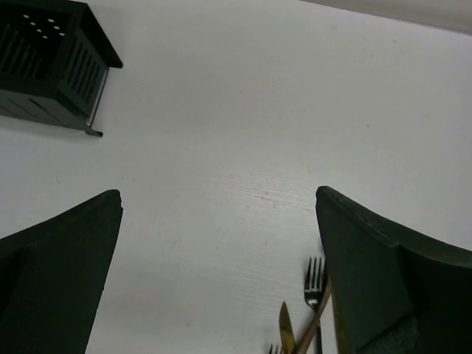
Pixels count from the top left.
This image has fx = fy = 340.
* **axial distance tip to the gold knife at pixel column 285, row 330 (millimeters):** 8
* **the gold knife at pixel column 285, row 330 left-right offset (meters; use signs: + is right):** 0.07
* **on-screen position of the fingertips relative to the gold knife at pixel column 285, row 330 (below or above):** above
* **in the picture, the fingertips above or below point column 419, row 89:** below
